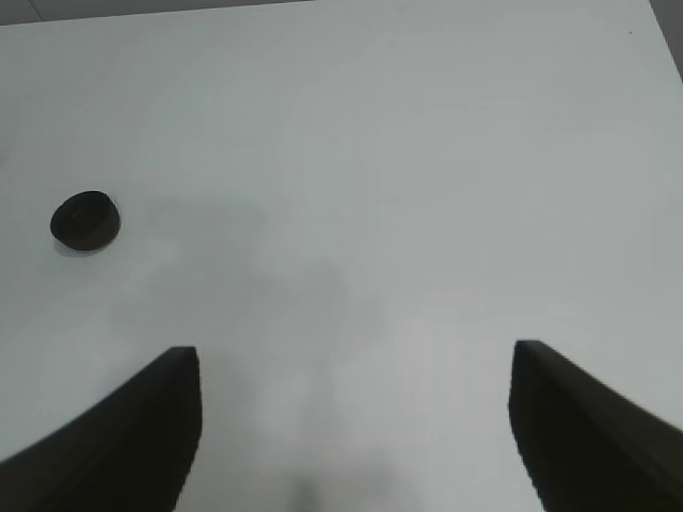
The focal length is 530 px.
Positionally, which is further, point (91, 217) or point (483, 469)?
point (91, 217)

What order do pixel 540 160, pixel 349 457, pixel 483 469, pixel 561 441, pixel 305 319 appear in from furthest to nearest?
1. pixel 540 160
2. pixel 305 319
3. pixel 349 457
4. pixel 483 469
5. pixel 561 441

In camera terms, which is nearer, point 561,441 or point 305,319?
point 561,441

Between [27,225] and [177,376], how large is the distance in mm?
412

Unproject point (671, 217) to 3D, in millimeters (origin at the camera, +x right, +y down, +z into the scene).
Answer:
(245, -15, 400)

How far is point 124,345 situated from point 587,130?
403 millimetres

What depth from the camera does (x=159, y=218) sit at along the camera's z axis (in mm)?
439

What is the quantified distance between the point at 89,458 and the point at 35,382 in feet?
1.14

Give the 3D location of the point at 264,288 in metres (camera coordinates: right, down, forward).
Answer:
(-0.057, 0.038, 0.395)

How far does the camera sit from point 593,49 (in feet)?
1.67

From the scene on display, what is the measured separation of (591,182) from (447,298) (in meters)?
0.16

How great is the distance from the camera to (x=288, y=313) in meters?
0.38

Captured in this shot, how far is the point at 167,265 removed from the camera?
16.26 inches

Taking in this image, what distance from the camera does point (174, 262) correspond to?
41.4 cm

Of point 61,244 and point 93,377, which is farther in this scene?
point 61,244

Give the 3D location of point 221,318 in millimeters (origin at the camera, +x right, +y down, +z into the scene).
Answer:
(-86, 58, 384)

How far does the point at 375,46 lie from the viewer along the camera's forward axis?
1.776 ft

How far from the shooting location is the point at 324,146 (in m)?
0.47

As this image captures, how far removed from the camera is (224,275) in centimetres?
40.4

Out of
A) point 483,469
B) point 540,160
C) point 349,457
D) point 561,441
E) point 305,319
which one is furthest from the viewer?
point 540,160

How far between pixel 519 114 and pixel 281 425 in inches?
12.82

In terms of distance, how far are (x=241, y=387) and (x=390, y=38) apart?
50.0 centimetres

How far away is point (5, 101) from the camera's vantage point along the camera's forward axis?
53.4 cm
